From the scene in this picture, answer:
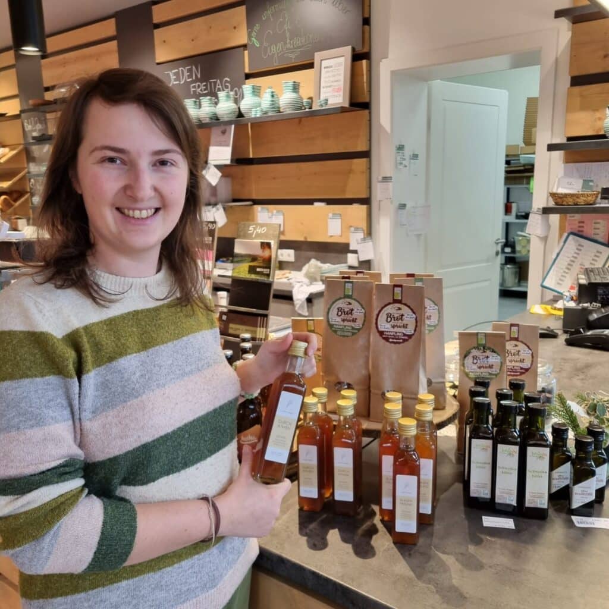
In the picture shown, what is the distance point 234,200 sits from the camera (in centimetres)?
471

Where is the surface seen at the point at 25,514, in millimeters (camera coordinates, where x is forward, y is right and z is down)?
(696, -341, 257)

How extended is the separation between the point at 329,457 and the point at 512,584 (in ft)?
1.35

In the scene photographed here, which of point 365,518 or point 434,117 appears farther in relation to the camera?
point 434,117

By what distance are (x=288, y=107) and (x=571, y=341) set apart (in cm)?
238

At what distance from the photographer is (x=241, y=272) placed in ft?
6.36

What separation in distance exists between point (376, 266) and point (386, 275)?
0.17m

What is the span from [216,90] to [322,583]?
4198 millimetres

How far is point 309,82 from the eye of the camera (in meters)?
3.99

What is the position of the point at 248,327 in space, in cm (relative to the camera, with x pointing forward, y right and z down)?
(191, -19, 8)

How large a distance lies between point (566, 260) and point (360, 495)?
2552 millimetres

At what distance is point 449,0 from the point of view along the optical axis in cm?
337

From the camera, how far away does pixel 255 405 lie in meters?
1.31

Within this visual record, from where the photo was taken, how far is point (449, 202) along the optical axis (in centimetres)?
436

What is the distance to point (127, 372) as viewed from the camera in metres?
0.82

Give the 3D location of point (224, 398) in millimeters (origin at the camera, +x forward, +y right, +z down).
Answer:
(964, -136, 160)

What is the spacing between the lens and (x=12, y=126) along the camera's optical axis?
6.40 m

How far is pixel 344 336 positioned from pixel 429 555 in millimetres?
490

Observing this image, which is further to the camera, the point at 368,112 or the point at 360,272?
the point at 368,112

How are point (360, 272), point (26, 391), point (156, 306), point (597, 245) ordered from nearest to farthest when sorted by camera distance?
point (26, 391) < point (156, 306) < point (360, 272) < point (597, 245)

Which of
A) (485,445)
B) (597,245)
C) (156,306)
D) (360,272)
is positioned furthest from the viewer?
(597,245)

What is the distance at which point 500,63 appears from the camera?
343cm
